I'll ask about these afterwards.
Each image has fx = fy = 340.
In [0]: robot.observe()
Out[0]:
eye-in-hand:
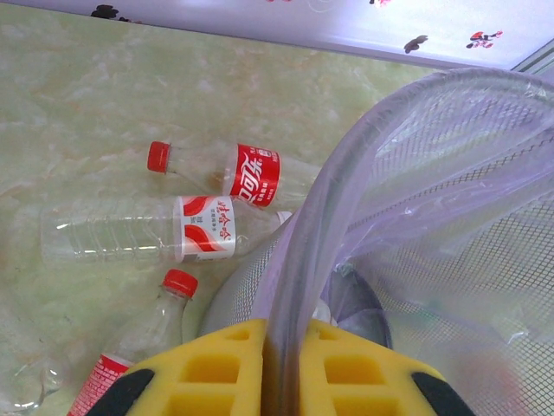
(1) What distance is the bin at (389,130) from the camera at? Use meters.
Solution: 0.120m
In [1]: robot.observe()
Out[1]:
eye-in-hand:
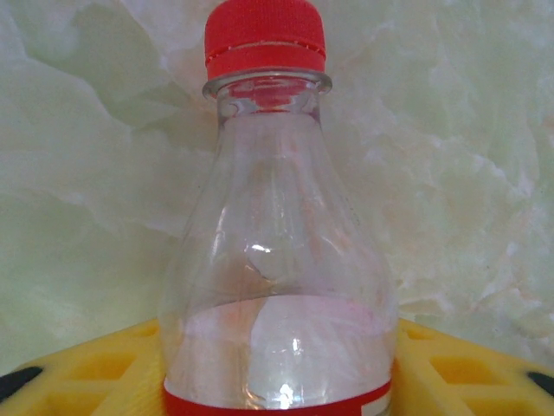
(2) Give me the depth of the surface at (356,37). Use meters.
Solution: 0.130m
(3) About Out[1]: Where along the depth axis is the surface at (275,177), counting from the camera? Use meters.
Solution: 0.075m
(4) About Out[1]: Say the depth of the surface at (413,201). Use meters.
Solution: 0.141m
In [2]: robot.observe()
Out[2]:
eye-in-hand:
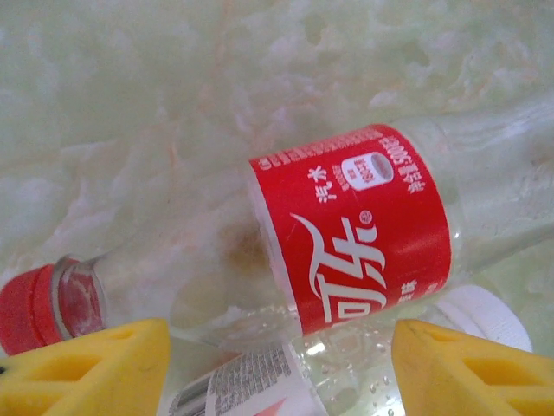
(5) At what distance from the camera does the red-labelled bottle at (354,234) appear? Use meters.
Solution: 0.088m
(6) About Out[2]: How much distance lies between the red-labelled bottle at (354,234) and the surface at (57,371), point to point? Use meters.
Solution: 0.074m
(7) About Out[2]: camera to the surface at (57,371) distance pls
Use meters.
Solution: 0.071m
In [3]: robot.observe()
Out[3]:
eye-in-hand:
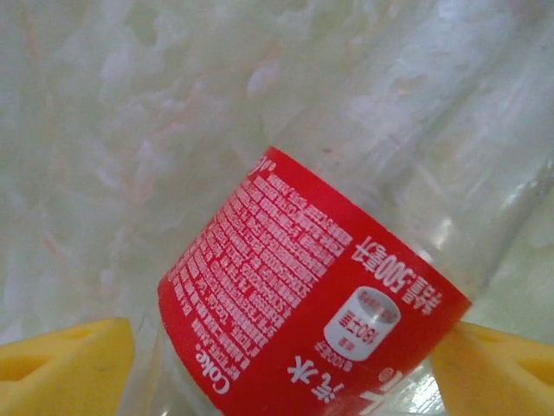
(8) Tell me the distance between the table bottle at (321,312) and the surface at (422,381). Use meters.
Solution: 0.089m
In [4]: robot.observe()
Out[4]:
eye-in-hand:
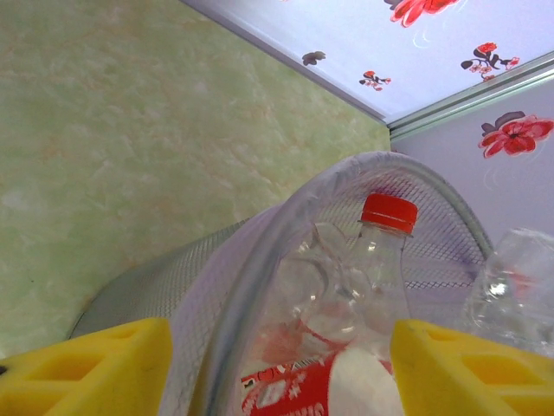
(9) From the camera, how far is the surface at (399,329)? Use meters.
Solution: 0.090m
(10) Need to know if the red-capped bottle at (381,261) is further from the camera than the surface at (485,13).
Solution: No
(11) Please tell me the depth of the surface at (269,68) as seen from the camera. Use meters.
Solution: 0.542m
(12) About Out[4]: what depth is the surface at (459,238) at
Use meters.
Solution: 0.227m
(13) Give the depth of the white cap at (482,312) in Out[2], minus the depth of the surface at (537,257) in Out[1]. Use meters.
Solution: -0.053m
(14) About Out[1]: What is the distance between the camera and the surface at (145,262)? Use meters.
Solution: 0.110m
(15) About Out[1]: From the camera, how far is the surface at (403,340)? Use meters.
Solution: 0.077m
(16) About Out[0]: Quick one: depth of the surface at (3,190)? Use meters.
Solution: 0.309m
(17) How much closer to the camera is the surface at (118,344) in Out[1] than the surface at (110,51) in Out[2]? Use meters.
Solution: 0.069m
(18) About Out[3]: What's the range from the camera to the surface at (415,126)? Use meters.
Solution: 0.113m
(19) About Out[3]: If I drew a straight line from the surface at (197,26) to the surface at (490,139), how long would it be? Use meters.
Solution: 0.108m
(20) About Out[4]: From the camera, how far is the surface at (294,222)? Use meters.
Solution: 0.110m
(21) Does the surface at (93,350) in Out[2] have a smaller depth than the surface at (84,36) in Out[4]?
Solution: Yes
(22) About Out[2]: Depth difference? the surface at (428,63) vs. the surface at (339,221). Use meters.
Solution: 0.070m
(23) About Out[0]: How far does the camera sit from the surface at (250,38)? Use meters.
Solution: 0.497m
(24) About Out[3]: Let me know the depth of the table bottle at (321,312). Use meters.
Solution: 0.065m
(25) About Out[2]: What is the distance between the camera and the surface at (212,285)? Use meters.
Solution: 0.094m
